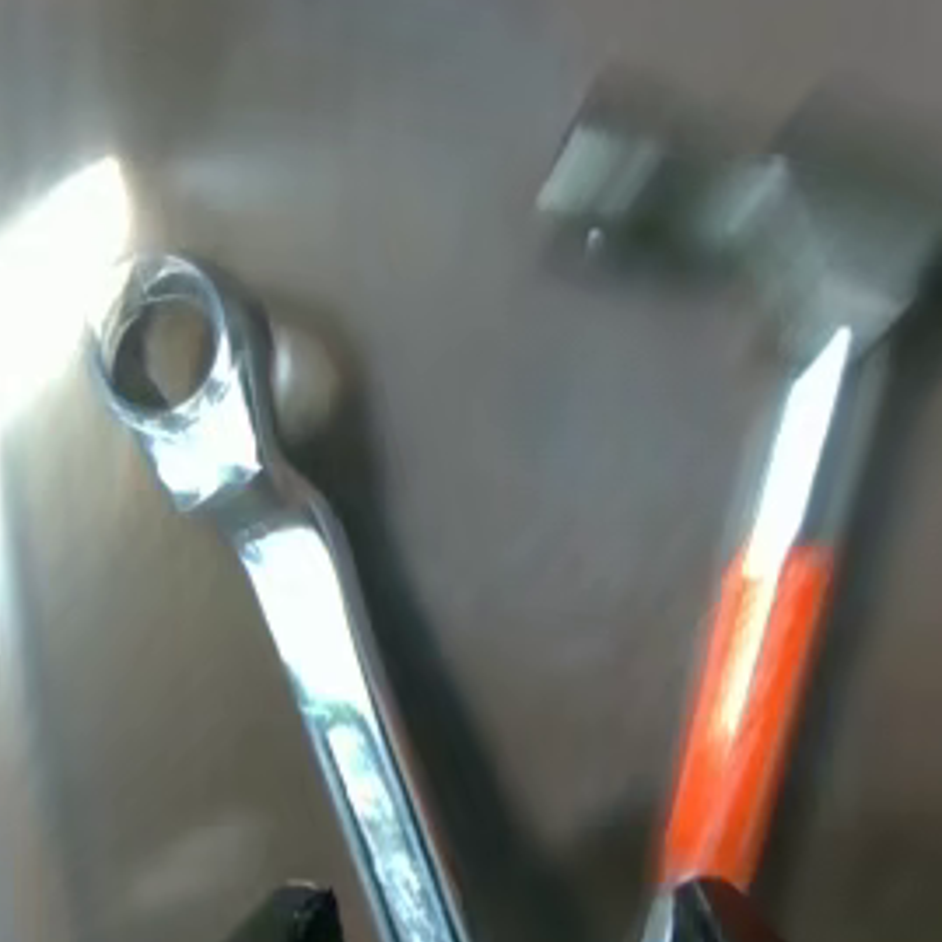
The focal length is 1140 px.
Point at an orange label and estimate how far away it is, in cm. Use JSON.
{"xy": [765, 600], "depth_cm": 12.2}
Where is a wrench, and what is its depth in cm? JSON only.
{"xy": [229, 478], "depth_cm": 13.0}
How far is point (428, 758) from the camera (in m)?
0.133
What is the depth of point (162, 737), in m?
0.137
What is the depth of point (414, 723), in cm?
13.3
